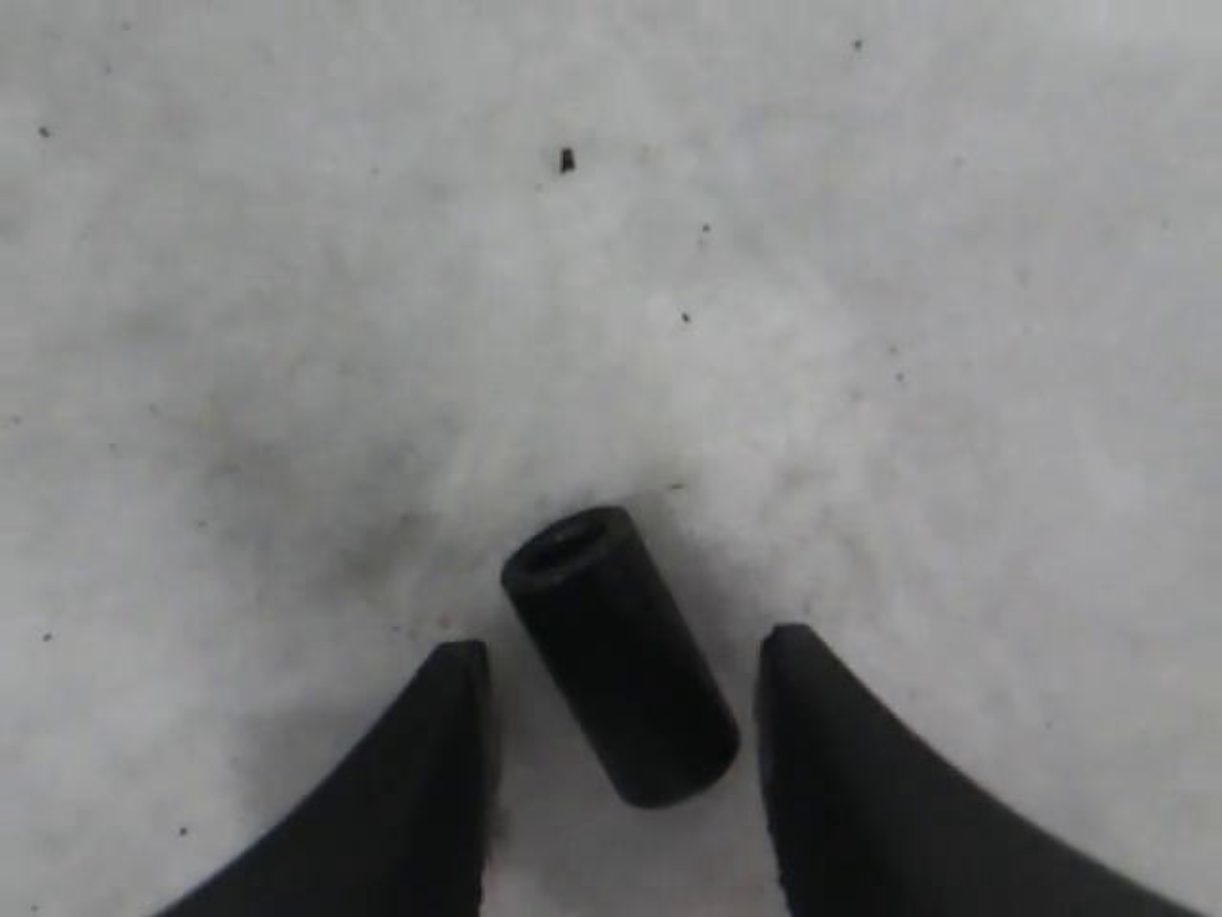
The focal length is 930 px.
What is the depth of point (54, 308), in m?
0.112
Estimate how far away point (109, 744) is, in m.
0.127
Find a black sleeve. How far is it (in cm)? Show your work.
Pixel: (621, 656)
Endpoints: (552, 524), (695, 794)
Span in the image = sqrt((695 - 552)^2 + (794 - 524)^2) = 306 px
Physical span ≈ 3.9 cm
Depth = focal length * physical span / span in the image = 930 * 3.9 / 306 = 11.9 cm
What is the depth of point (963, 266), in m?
0.123
